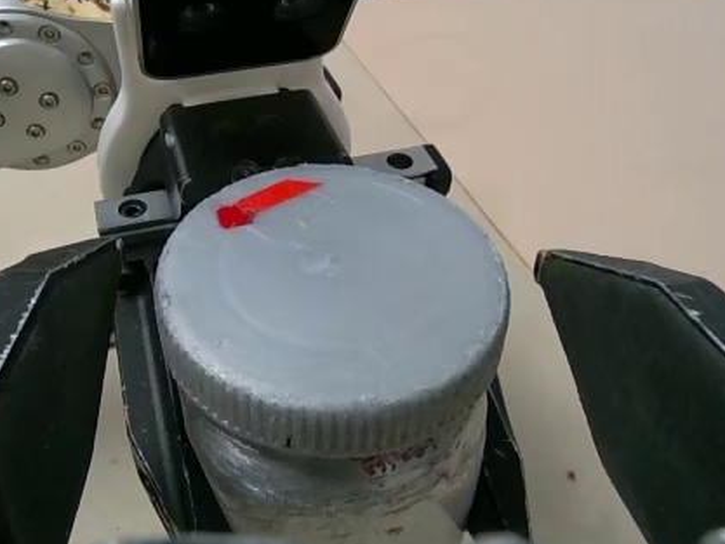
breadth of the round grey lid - 0.042 meters
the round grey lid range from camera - 0.080 meters
